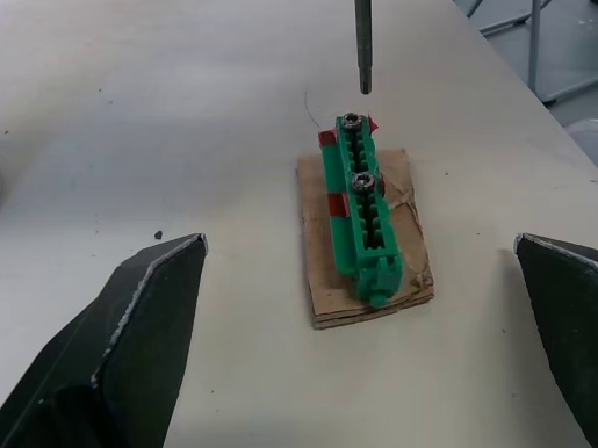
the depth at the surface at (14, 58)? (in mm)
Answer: 171 mm
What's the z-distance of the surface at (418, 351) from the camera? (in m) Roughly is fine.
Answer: 0.09 m
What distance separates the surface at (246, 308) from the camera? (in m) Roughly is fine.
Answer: 0.10 m
